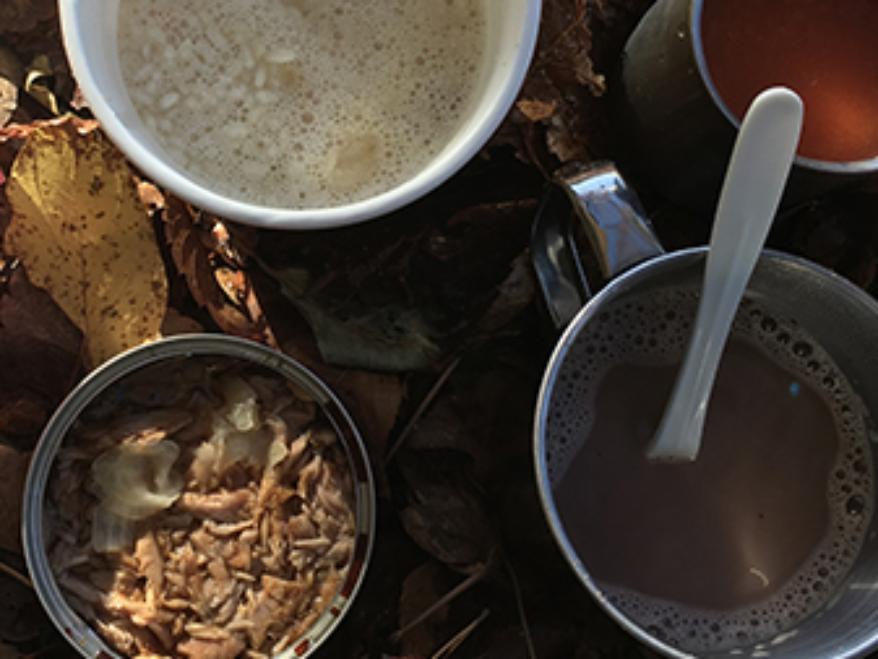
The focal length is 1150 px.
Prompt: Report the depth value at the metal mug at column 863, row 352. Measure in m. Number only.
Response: 0.260

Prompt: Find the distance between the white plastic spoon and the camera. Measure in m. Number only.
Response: 0.240

